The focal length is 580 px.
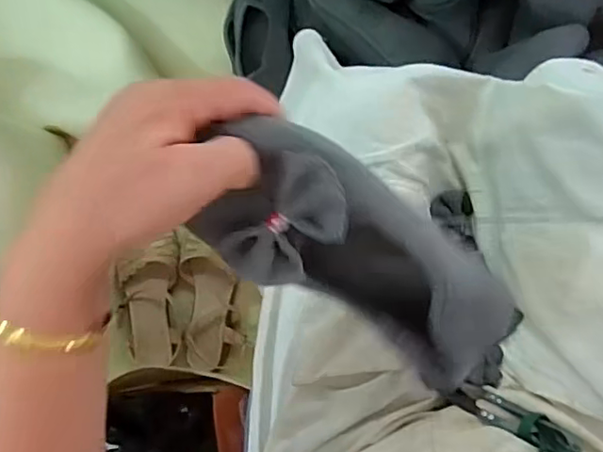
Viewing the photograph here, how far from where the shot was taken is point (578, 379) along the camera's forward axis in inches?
16.38

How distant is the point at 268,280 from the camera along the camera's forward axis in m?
0.313

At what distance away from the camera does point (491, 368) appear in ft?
1.475

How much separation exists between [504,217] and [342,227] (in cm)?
20.8

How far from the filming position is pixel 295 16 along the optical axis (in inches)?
33.40

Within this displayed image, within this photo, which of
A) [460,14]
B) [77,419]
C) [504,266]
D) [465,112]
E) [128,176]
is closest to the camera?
[128,176]

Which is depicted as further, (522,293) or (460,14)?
(460,14)

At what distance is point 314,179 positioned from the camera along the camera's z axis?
0.977 feet

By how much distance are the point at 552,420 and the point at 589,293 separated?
0.308 feet

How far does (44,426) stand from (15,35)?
937 millimetres

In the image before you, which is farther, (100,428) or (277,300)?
(277,300)

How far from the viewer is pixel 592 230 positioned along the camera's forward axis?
41.5 cm

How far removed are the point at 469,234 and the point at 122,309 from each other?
569mm

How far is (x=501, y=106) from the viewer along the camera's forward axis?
479mm

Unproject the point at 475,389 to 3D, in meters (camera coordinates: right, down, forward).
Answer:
(0.132, 0.124, 0.444)

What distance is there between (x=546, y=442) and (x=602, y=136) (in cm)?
21.4

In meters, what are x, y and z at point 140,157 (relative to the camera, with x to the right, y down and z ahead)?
(-0.072, -0.030, 0.260)

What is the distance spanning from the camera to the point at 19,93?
102.9 centimetres

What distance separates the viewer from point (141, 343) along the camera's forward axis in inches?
34.16

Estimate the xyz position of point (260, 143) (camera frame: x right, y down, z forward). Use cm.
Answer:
(-2.1, -4.1, 29.2)

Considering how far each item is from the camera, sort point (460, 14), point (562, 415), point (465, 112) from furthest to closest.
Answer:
point (460, 14)
point (465, 112)
point (562, 415)

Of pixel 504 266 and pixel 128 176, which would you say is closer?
pixel 128 176

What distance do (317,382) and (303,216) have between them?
181 mm
